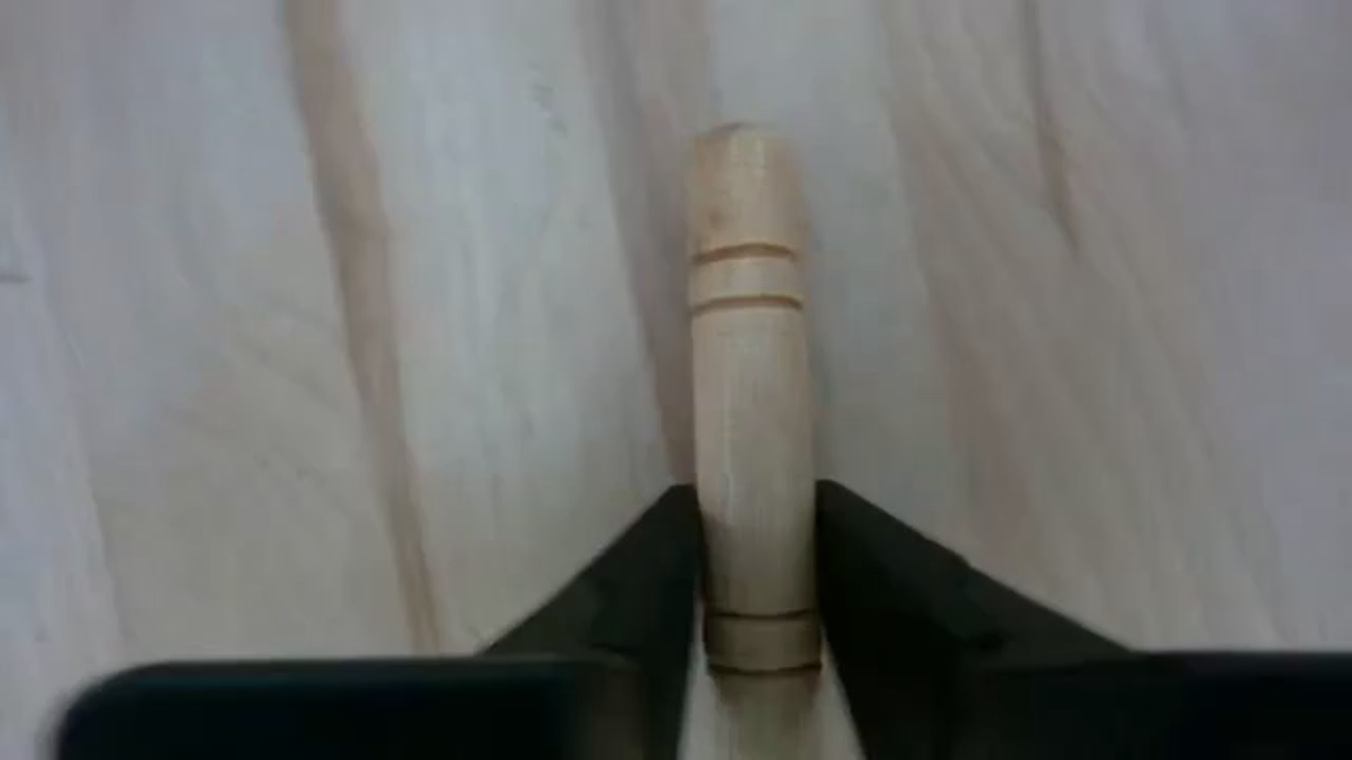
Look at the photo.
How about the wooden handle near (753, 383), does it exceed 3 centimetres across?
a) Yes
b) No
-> b
